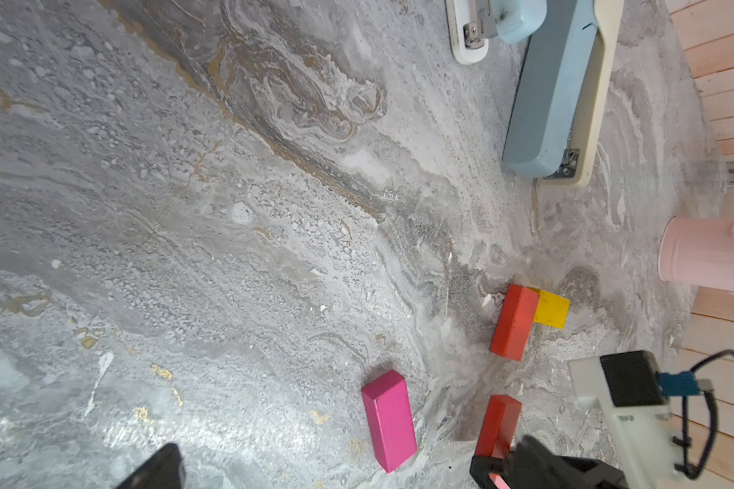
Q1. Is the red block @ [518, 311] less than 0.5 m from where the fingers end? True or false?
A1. True.

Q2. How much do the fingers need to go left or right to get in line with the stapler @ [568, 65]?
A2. 0.154 m right.

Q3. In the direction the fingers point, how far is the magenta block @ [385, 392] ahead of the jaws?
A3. 0.097 m.

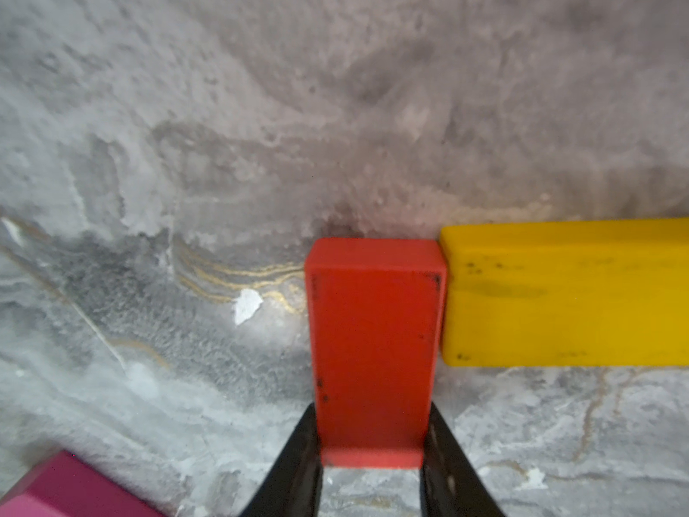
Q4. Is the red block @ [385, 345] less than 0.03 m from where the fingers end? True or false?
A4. False.

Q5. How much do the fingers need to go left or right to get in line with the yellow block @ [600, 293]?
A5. 0.045 m right.

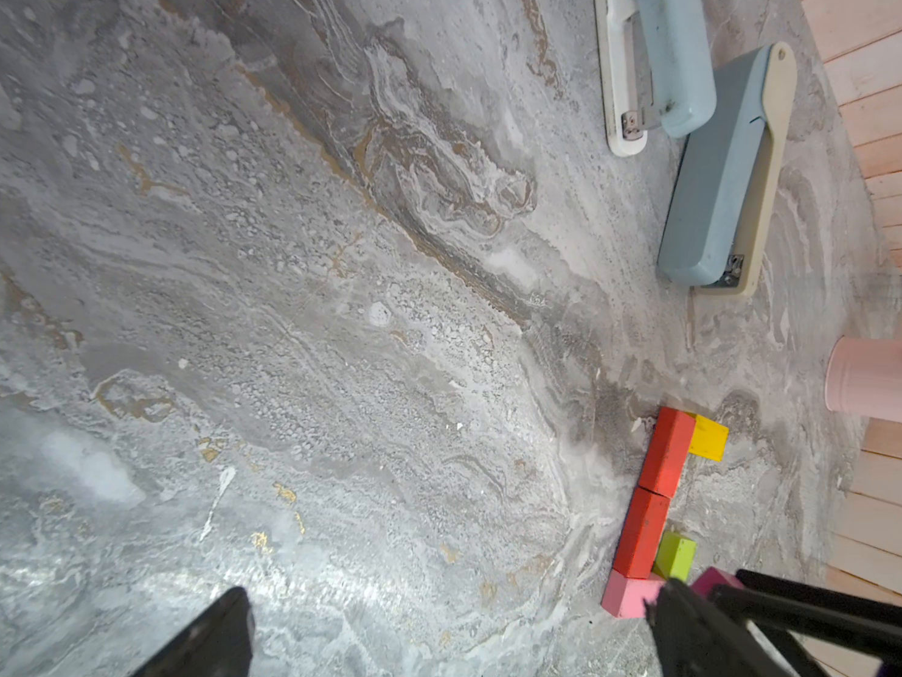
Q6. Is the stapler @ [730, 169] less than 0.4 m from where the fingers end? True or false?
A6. True.

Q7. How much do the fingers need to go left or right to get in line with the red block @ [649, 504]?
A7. 0.140 m right.

